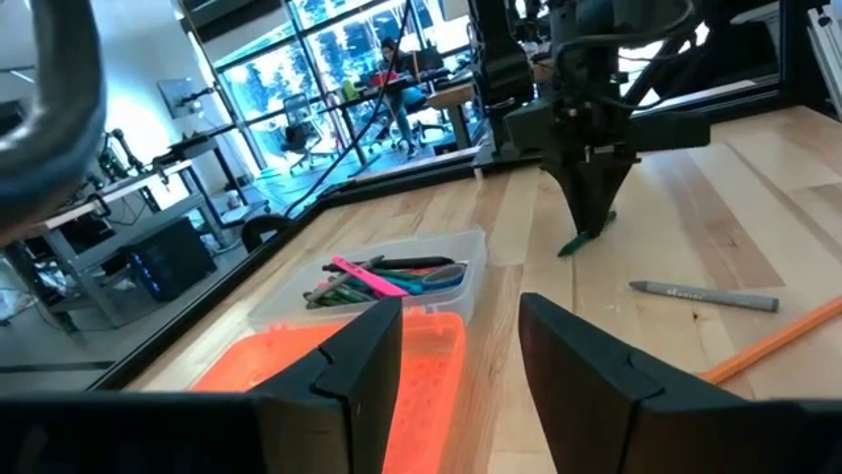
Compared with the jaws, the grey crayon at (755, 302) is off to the right.
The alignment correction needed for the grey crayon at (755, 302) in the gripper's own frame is 20 centimeters right and 7 centimeters down.
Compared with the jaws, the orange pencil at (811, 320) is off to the right.
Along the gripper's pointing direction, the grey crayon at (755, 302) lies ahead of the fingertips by 14 centimeters.
